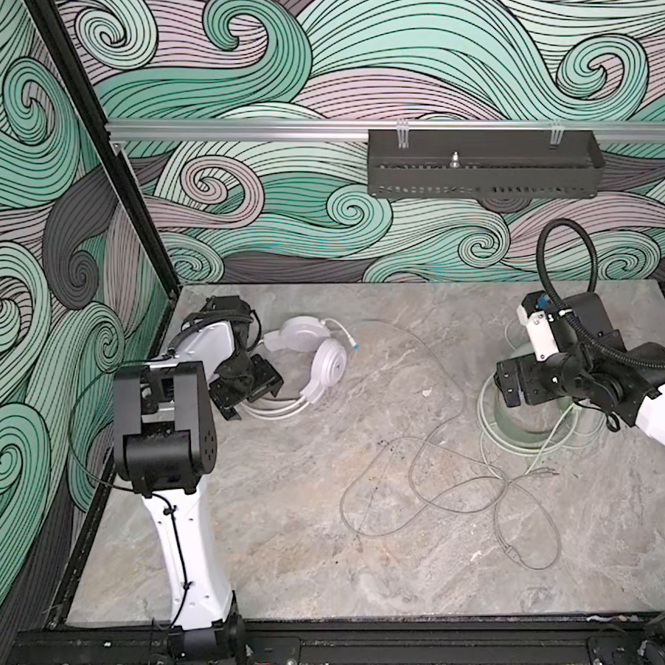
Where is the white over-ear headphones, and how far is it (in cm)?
(303, 334), 106.9 cm
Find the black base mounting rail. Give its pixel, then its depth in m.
(63, 649), 0.777 m
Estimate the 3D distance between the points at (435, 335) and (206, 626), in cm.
68.8
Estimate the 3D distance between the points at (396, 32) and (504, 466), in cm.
75.7
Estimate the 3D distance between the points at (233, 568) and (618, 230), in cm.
101.4
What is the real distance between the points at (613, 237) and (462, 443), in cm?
58.9
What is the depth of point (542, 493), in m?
0.923
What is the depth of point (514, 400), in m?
0.747
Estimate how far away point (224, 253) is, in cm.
122.8
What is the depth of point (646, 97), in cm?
95.8
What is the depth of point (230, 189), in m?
1.103
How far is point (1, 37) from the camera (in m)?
0.759
